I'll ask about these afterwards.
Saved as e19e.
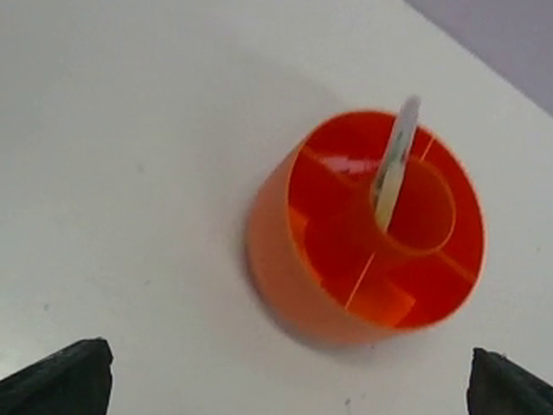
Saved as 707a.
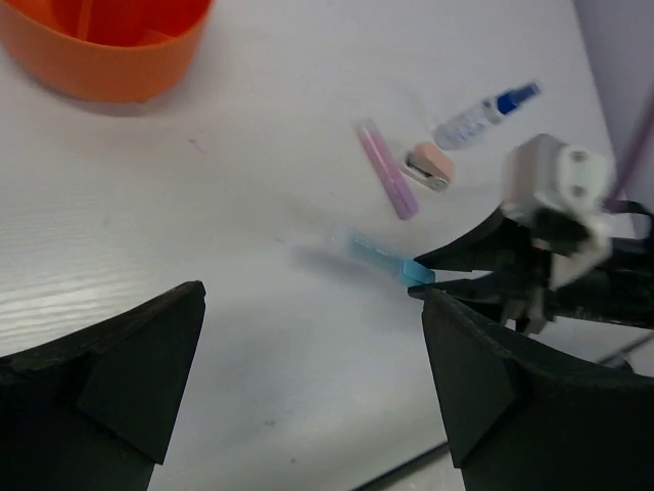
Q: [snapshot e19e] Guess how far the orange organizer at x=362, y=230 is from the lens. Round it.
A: The orange organizer at x=362, y=230 appears at a camera distance of 0.40m.
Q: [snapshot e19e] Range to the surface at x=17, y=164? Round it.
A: The distance from the camera to the surface at x=17, y=164 is 0.43m.
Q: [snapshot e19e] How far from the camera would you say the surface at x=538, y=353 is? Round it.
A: The range from the camera to the surface at x=538, y=353 is 0.55m.
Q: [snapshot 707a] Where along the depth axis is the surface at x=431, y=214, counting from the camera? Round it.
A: Along the camera's viewing axis, the surface at x=431, y=214 is 0.47m out.
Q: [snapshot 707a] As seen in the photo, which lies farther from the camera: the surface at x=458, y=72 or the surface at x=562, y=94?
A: Of the surface at x=458, y=72 and the surface at x=562, y=94, the more remote from the camera is the surface at x=562, y=94.
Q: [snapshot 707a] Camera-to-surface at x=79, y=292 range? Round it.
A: In camera coordinates, the surface at x=79, y=292 has a depth of 0.30m.
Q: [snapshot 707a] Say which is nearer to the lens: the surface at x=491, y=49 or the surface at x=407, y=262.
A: In the comparison between the surface at x=491, y=49 and the surface at x=407, y=262, the closer to the camera is the surface at x=407, y=262.
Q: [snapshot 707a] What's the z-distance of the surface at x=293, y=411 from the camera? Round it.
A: The surface at x=293, y=411 has a depth from the camera of 0.35m.
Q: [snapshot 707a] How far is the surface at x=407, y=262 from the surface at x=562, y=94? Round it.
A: The straight-line distance between the surface at x=407, y=262 and the surface at x=562, y=94 is 0.51m.
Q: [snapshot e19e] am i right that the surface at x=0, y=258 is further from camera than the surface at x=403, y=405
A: No.
